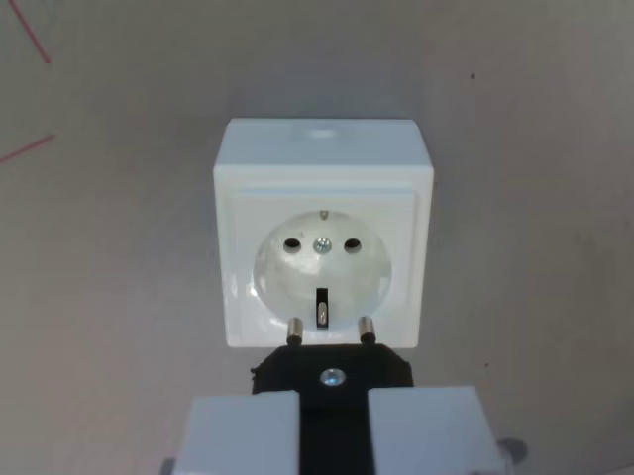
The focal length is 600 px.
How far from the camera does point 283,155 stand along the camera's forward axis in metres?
0.168

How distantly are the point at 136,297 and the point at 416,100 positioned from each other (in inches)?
5.05

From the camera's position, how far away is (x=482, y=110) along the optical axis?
0.203m

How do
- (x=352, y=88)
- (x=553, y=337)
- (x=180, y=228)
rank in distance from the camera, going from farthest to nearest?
(x=553, y=337)
(x=180, y=228)
(x=352, y=88)

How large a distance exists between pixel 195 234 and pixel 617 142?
152mm

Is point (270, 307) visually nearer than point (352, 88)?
Yes

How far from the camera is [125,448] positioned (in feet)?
0.884

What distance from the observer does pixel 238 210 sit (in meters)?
0.164

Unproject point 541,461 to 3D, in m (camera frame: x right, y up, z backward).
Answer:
(0.100, -0.096, -0.274)

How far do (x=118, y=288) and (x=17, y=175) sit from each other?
5.4cm

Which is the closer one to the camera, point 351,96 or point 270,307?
point 270,307

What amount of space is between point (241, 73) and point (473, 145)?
8.2cm

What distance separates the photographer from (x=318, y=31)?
192mm

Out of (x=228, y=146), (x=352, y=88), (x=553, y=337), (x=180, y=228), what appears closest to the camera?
(x=228, y=146)

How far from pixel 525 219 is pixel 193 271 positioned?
125mm

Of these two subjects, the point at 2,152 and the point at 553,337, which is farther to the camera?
the point at 553,337

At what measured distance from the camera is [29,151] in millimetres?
208

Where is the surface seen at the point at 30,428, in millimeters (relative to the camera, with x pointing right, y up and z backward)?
(-125, -78, -264)

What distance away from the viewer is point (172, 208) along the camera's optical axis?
21.8 centimetres

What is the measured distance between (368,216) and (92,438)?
0.178m

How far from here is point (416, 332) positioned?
0.186 metres

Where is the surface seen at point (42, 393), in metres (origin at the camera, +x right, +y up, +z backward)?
(-0.116, -0.060, -0.255)

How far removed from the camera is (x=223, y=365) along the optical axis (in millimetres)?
249
